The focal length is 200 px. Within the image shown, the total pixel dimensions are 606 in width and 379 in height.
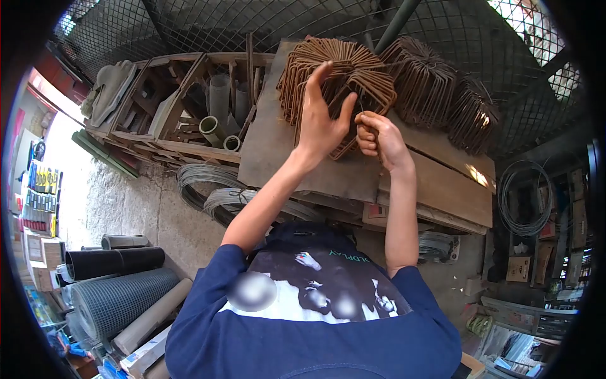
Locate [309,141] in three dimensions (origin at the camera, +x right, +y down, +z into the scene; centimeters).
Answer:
(0.7, -7.2, 29.4)

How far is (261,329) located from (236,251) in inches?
6.81

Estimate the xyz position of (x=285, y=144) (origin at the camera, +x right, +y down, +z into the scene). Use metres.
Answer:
(-0.051, -0.116, 0.493)

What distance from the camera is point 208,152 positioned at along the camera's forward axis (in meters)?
0.717

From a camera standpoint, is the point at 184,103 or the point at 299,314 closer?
the point at 299,314

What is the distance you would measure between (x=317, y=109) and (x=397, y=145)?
0.463 ft

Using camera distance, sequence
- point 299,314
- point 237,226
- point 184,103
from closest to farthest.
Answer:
point 299,314 → point 237,226 → point 184,103

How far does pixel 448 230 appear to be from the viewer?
0.759m

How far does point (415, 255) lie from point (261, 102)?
22.55 inches

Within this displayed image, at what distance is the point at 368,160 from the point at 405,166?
0.215 metres

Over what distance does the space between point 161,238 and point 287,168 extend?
67.69 inches

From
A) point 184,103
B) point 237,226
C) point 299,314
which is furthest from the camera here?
point 184,103

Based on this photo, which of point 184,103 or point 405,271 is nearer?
point 405,271

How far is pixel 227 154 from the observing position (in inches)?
27.91

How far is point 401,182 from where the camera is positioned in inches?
12.25

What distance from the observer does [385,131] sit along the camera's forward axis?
0.929 feet

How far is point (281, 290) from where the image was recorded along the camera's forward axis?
9.08 inches

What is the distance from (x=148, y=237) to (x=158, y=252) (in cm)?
30.4

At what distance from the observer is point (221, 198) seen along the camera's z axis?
90.0cm

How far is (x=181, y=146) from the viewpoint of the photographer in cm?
71.1

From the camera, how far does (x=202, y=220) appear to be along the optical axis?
144.1 cm

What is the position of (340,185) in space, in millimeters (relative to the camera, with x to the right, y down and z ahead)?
(88, -9, 477)
